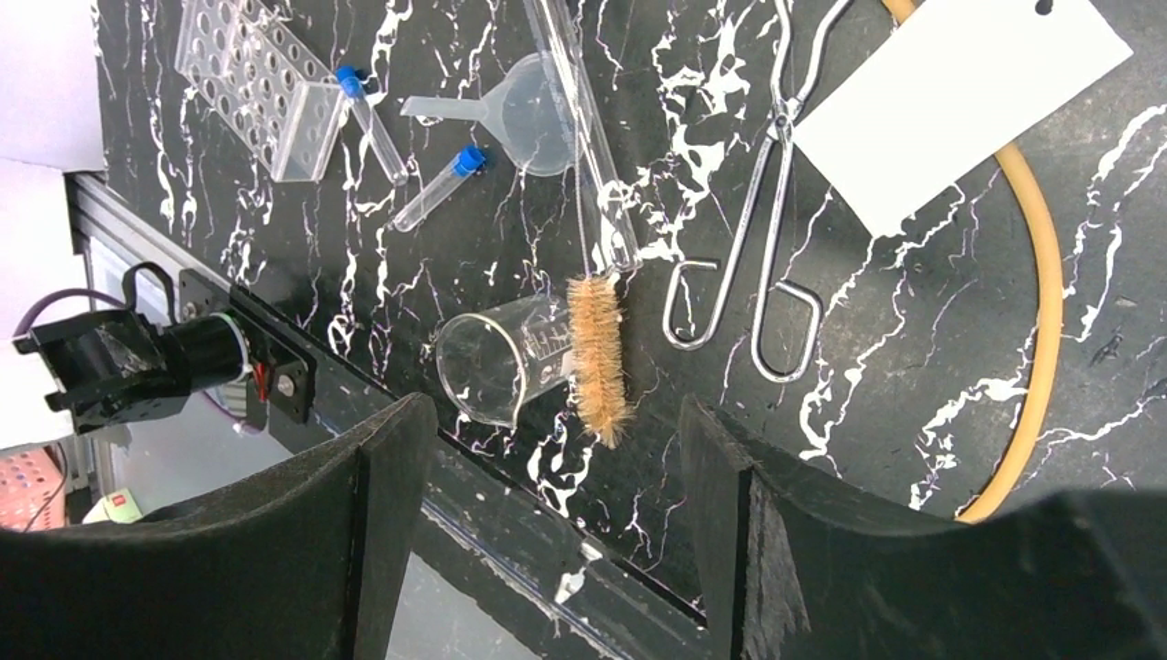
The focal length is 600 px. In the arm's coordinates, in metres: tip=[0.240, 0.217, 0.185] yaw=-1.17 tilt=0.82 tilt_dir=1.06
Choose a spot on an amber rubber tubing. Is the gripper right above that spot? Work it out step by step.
Amber rubber tubing: at (1046, 304)
Going straight down, the gripper lands at: (755, 298)
Offset right in the picture ≈ 0.113 m
Offset up in the picture ≈ 0.010 m
Picture right, in the arm's axes = (cos(yaw), sin(yaw)) = (cos(-1.17), sin(-1.17)) = (0.390, -0.921)
Picture up, in the arm's axes = (-sin(yaw), cos(yaw)) = (0.921, 0.390)
Move = offset right * picture right + offset up * picture up = 0.113 * (0.390, -0.921) + 0.010 * (0.921, 0.390) = (0.053, -0.100) m
Goal = tip + move = (0.240, 0.217) + (0.053, -0.100) = (0.293, 0.117) m
Length of the move = sqrt(0.053^2 + (-0.100)^2) = 0.113 m
Lined up (within 0.02 m)? 0.113 >= 0.02, so no
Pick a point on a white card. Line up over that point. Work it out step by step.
White card: at (964, 95)
Going straight down, the gripper lands at: (755, 298)
Offset right in the picture ≈ 0.076 m
Offset up in the picture ≈ 0.086 m
Picture right, in the arm's axes = (cos(yaw), sin(yaw)) = (cos(-1.17), sin(-1.17)) = (0.390, -0.921)
Picture up, in the arm's axes = (-sin(yaw), cos(yaw)) = (0.921, 0.390)
Move = offset right * picture right + offset up * picture up = 0.076 * (0.390, -0.921) + 0.086 * (0.921, 0.390) = (0.109, -0.036) m
Goal = tip + move = (0.240, 0.217) + (0.109, -0.036) = (0.349, 0.181) m
Length of the move = sqrt(0.109^2 + (-0.036)^2) = 0.115 m
Already lined up (within 0.02 m)? 0.115 >= 0.02, so no
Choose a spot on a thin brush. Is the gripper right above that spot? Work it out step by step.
Thin brush: at (600, 360)
Going straight down, the gripper lands at: (755, 298)
Offset right in the picture ≈ -0.075 m
Offset up in the picture ≈ -0.038 m
Picture right, in the arm's axes = (cos(yaw), sin(yaw)) = (cos(-1.17), sin(-1.17)) = (0.390, -0.921)
Picture up, in the arm's axes = (-sin(yaw), cos(yaw)) = (0.921, 0.390)
Move = offset right * picture right + offset up * picture up = -0.075 * (0.390, -0.921) + (-0.038) * (0.921, 0.390) = (-0.064, 0.054) m
Goal = tip + move = (0.240, 0.217) + (-0.064, 0.054) = (0.176, 0.271) m
Length of the move = sqrt((-0.064)^2 + 0.054^2) = 0.084 m
Lined up (within 0.02 m)? 0.084 >= 0.02, so no
